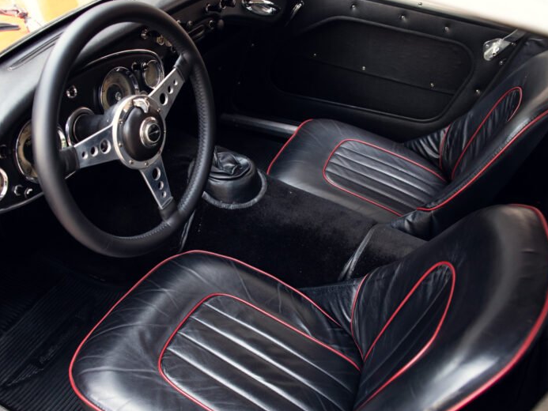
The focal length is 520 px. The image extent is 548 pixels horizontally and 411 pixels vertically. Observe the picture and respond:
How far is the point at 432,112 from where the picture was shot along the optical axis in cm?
236

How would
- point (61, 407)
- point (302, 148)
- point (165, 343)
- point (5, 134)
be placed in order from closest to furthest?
point (5, 134), point (165, 343), point (61, 407), point (302, 148)

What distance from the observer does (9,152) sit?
112cm

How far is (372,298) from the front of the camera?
4.21ft

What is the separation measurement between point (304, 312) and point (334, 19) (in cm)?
145

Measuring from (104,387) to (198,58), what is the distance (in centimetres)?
84

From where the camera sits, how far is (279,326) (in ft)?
4.40

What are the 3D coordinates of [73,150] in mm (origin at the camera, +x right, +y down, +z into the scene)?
(-426, -117, 1086)

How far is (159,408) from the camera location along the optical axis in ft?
3.70

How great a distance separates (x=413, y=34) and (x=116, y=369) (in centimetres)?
178

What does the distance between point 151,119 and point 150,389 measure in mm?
617

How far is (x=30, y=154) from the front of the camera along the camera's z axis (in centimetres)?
120

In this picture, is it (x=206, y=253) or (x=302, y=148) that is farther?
(x=302, y=148)

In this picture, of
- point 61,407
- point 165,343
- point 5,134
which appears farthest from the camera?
point 61,407

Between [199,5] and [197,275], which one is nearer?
[197,275]

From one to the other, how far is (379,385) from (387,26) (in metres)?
1.72

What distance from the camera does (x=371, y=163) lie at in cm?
204

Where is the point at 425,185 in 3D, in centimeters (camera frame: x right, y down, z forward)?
(56, -8, 199)

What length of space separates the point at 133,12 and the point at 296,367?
899 millimetres

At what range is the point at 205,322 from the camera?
4.33ft

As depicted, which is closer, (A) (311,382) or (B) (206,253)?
(A) (311,382)

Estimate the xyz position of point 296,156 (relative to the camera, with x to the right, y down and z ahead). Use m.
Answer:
(0.08, -0.19, 2.04)

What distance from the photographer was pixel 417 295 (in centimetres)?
107
